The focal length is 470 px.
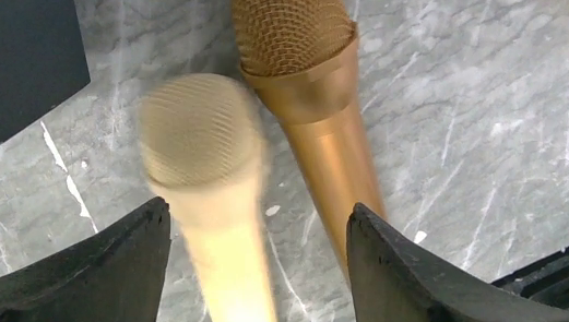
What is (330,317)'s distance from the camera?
0.30 meters

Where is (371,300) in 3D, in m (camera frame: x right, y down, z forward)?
(0.020, 0.033, 0.111)

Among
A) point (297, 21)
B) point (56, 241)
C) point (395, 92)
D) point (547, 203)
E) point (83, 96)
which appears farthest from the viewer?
point (547, 203)

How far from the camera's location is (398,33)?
23.0 cm

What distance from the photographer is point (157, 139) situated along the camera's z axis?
0.17m

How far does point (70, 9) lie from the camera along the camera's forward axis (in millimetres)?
146

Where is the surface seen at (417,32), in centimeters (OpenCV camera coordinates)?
(6.6, -6.4, 23.4)

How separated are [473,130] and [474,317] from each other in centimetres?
23.5

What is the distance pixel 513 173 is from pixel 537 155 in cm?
2.0

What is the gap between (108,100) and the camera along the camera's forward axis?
0.20 m

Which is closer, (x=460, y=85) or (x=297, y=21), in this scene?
(x=297, y=21)

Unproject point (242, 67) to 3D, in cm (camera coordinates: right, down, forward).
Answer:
(-1.6, -3.7, 18.3)

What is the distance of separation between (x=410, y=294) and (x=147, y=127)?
0.12 m

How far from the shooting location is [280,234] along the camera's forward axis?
0.26 m

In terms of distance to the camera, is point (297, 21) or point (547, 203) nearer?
point (297, 21)

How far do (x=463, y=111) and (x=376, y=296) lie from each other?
0.19 metres

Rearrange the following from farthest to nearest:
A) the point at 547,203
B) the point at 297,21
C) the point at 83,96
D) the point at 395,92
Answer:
the point at 547,203
the point at 395,92
the point at 83,96
the point at 297,21

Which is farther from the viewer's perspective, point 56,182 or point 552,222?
point 552,222

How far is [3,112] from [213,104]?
0.07m

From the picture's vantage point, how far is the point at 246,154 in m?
0.18

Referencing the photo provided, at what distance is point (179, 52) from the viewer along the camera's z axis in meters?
0.20

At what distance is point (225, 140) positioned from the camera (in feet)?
0.57
